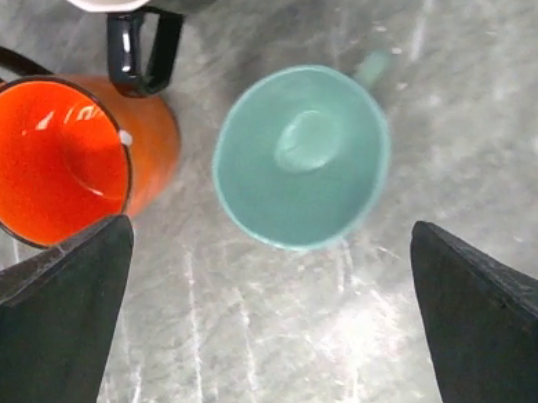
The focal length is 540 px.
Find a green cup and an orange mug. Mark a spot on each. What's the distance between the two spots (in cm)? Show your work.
Green cup: pixel (301, 152), depth ≈ 33.3 cm
Orange mug: pixel (69, 152), depth ≈ 34.5 cm
Offset across the image ≈ 14.8 cm
Depth offset = 34.5 - 33.3 = 1.2 cm
Straight-line distance = √(offset across the image² + depth offset²) = √(14.8² + 1.2²) = 14.8 cm
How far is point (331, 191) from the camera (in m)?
0.311
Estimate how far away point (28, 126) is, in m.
0.306
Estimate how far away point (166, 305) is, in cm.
36.5
